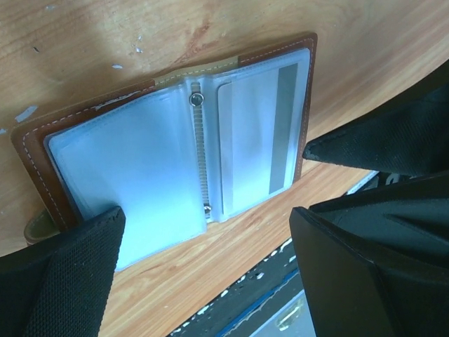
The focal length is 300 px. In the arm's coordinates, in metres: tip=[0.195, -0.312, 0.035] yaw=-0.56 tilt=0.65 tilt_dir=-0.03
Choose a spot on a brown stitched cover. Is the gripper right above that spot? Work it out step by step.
Brown stitched cover: pixel (31, 133)
Where the gripper would land: (187, 190)
Gap right in the picture ≈ -0.062 m
Gap up in the picture ≈ 0.047 m
Picture right, in the arm's axes = (cos(yaw), sin(yaw)) = (cos(-0.56), sin(-0.56)) = (0.847, -0.531)
Picture up, in the arm's axes = (-sin(yaw), cos(yaw)) = (0.531, 0.847)
Move = gap right · picture right + gap up · picture up = -0.062 · (0.847, -0.531) + 0.047 · (0.531, 0.847) = (-0.028, 0.073) m
New position = tip + move = (0.195, -0.312) + (-0.028, 0.073) = (0.167, -0.239) m
Length of the move = √((-0.028)² + 0.073²) = 0.078 m
Lined up (within 0.02 m)? 0.078 ≥ 0.02, so no
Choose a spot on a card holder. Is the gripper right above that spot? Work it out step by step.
Card holder: pixel (179, 151)
Where the gripper would land: (187, 190)
Gap right in the picture ≈ -0.003 m
Gap up in the picture ≈ 0.026 m
Picture right, in the arm's axes = (cos(yaw), sin(yaw)) = (cos(-0.56), sin(-0.56)) = (0.847, -0.531)
Picture up, in the arm's axes = (-sin(yaw), cos(yaw)) = (0.531, 0.847)
Move = gap right · picture right + gap up · picture up = -0.003 · (0.847, -0.531) + 0.026 · (0.531, 0.847) = (0.011, 0.024) m
New position = tip + move = (0.195, -0.312) + (0.011, 0.024) = (0.206, -0.288) m
Length of the move = √(0.011² + 0.024²) = 0.026 m
Lined up (within 0.02 m)? 0.026 ≥ 0.02, so no
